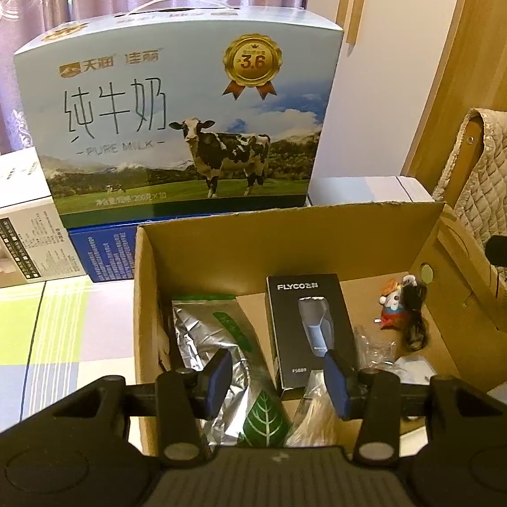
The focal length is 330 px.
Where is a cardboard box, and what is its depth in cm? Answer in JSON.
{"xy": [483, 342], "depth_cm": 31.0}
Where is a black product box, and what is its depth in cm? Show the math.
Location: (309, 322)
Edge pixels: (271, 339), (352, 328)
Span in pixels = √((352 − 271)² + (339 − 328)²) = 82 px
Actual span ≈ 8.2 cm
Depth = focal length × actual span / span in pixels = 330 × 8.2 / 82 = 33.0 cm
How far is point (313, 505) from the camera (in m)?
0.046
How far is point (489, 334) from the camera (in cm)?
30.0
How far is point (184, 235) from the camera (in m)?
0.291
